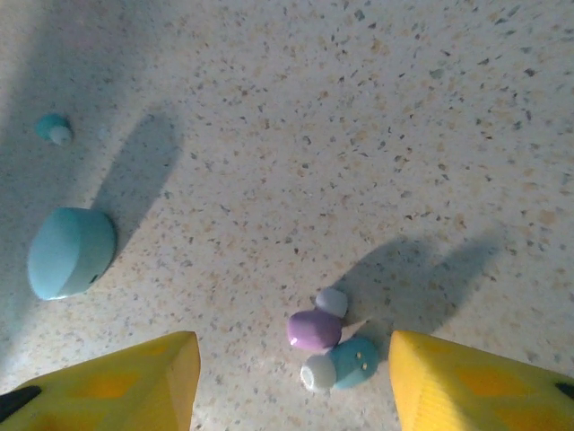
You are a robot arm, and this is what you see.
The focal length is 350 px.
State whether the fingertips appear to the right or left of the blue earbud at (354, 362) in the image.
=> left
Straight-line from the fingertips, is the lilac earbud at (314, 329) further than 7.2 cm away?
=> no
